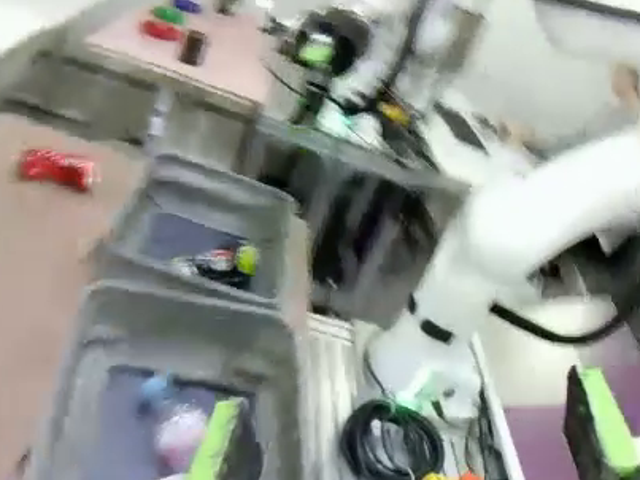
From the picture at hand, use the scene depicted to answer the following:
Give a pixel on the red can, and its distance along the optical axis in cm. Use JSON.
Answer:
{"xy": [54, 169], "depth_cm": 79.0}

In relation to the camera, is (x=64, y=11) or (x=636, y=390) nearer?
(x=636, y=390)

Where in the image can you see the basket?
(131, 228)

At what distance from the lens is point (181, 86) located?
167.6cm

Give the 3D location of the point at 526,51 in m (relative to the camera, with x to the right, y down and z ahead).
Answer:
(1.066, -0.998, 2.779)

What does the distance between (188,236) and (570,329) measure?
77.5cm

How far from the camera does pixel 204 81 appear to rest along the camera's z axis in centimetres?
169.5

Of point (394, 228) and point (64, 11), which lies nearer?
point (64, 11)

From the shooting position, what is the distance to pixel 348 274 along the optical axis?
7.222 feet

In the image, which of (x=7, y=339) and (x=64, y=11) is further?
(x=64, y=11)

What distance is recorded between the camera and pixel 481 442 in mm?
889

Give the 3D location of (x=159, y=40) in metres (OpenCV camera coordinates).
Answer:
(-0.561, -0.679, 1.853)

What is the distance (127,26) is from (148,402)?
1.656m

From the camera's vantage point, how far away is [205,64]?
182.8 centimetres

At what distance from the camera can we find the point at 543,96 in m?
2.934

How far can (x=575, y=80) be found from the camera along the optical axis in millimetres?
2879

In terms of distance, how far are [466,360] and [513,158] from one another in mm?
1681

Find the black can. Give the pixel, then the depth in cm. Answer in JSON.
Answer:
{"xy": [221, 264], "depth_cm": 73.9}

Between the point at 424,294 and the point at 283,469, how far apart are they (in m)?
0.426

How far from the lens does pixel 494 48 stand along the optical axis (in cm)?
276.6
